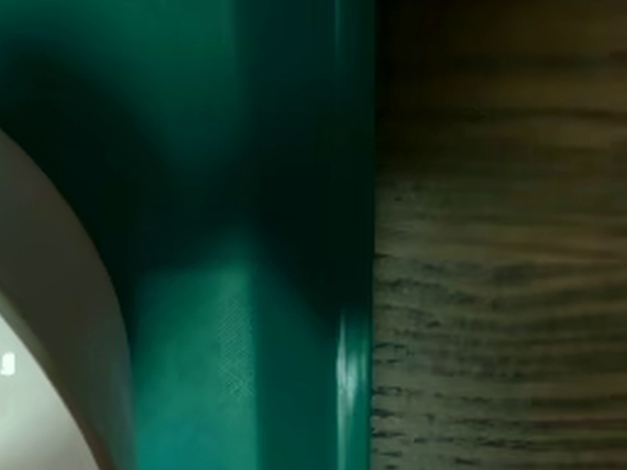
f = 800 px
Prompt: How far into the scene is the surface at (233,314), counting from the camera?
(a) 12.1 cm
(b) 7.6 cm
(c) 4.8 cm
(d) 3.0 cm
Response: (a)

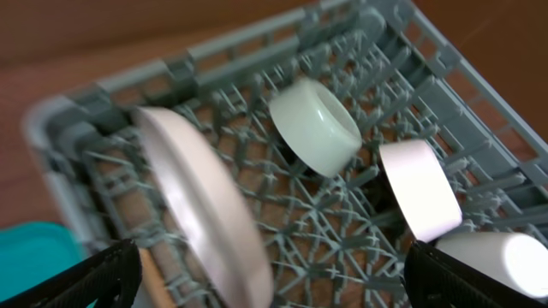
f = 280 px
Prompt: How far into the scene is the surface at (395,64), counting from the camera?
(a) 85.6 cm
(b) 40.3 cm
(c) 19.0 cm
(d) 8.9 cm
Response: (b)

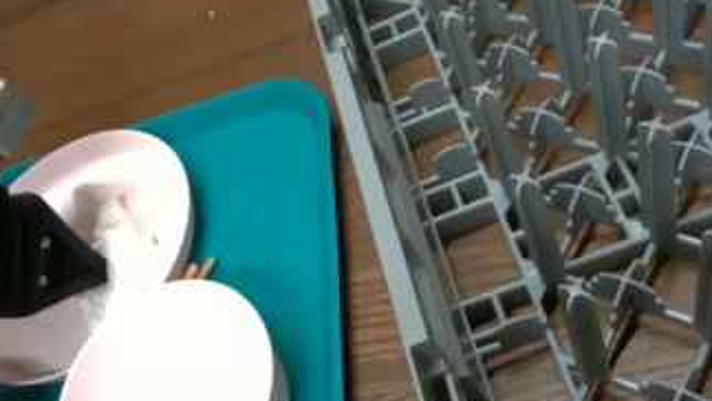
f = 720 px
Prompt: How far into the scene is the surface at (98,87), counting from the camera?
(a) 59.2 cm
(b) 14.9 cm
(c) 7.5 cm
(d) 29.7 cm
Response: (a)

